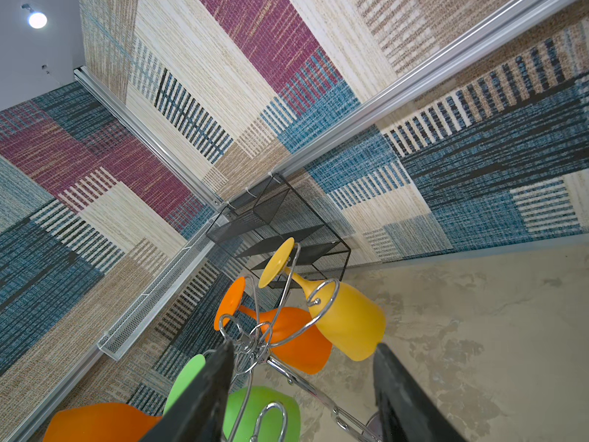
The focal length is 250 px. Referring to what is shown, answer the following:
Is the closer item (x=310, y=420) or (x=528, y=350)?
(x=528, y=350)

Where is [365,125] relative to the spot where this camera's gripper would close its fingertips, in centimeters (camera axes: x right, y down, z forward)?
(11.6, -19.8, 31.4)

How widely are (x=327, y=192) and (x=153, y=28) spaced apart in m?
0.515

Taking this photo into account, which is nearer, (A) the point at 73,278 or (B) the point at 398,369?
(B) the point at 398,369

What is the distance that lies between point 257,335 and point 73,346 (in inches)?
24.84

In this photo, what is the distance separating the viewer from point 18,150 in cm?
65.1

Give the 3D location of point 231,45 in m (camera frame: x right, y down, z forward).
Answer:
(-0.122, -0.320, 0.486)

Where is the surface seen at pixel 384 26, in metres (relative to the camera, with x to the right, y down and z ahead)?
(0.135, -0.273, 0.364)

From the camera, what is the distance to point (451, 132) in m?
0.428

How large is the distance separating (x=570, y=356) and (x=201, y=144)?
86.5cm

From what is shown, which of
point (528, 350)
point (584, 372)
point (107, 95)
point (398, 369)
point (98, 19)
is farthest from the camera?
point (107, 95)

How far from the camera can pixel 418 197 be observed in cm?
54.4

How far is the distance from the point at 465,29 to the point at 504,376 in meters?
0.471

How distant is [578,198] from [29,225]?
115.3 centimetres

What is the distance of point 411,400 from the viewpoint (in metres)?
0.066

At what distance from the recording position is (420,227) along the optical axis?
592 mm

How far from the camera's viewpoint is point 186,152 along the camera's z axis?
81.1 centimetres

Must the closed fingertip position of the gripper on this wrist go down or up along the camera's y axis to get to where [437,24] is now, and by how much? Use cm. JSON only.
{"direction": "up", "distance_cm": 30.7}

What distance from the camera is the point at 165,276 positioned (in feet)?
2.488

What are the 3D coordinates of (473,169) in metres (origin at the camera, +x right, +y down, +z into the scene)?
(0.334, -0.089, 0.451)

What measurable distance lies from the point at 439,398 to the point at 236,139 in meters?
0.670

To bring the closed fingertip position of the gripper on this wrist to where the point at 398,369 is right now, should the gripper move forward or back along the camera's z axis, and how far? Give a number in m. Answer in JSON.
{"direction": "back", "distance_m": 0.017}

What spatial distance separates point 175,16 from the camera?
0.491m

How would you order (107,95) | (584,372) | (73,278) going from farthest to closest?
(107,95)
(73,278)
(584,372)

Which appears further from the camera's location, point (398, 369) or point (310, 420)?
point (310, 420)

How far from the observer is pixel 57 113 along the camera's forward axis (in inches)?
28.13

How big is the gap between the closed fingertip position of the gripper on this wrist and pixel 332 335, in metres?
0.266
